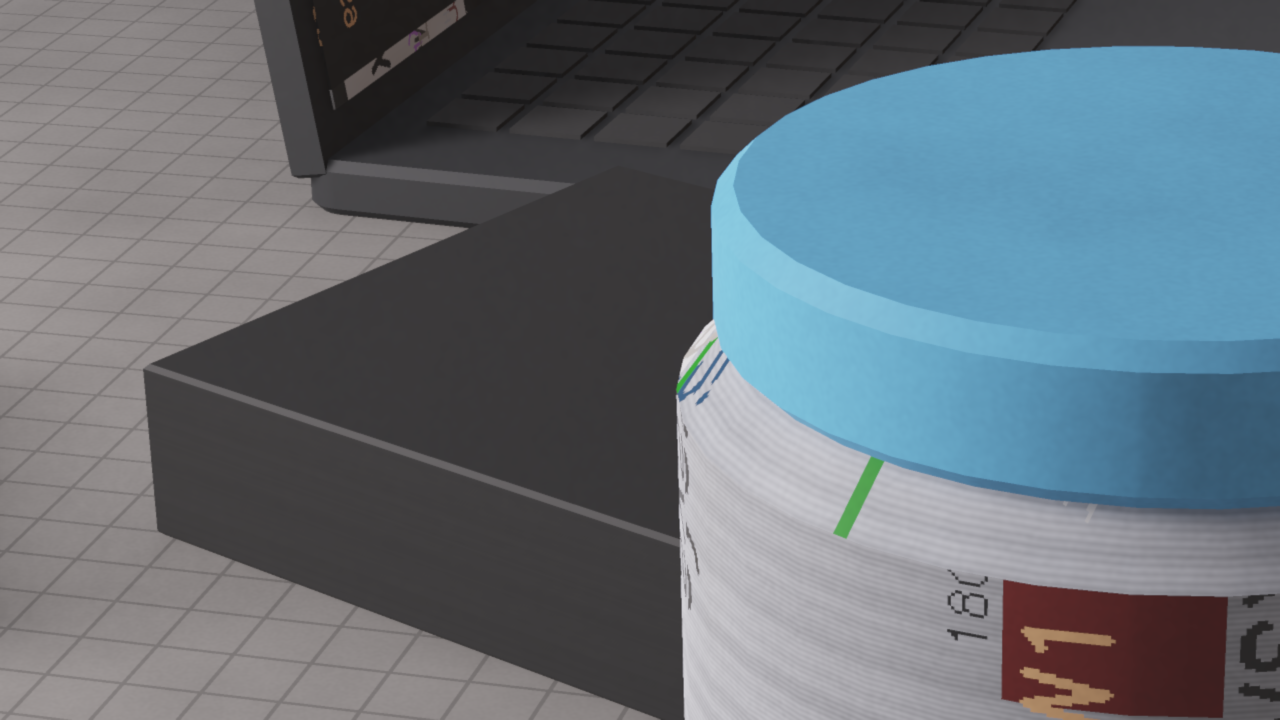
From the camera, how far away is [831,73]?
75.8 centimetres

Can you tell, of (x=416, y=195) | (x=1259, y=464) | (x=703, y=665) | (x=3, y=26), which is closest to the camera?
(x=1259, y=464)

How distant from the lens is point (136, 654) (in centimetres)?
53.7

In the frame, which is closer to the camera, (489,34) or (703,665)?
(703,665)

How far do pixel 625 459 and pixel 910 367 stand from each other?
0.792 feet

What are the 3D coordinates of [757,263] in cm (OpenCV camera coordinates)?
(1.0, -0.8, 30.0)

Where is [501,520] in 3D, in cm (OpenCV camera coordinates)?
(-2.1, 2.4, 52.1)

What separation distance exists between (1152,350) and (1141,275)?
15 mm

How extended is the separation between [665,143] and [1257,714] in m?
0.440

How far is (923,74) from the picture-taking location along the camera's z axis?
342 millimetres

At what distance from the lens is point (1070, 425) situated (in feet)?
0.918

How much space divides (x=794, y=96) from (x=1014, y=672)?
46.4 cm

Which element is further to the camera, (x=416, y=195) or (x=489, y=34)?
(x=489, y=34)

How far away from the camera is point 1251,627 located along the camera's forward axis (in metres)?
0.280

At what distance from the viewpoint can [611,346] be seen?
22.31 inches

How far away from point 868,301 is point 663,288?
302 mm

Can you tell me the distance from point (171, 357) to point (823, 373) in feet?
0.951

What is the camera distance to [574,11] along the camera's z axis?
31.64 inches

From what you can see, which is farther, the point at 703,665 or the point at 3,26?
the point at 3,26

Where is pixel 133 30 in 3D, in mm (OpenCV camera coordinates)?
(-124, -80, 844)

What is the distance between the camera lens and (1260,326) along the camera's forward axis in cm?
27.9

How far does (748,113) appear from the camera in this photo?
73.2cm

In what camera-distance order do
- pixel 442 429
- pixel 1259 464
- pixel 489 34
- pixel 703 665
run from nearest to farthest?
pixel 1259 464
pixel 703 665
pixel 442 429
pixel 489 34
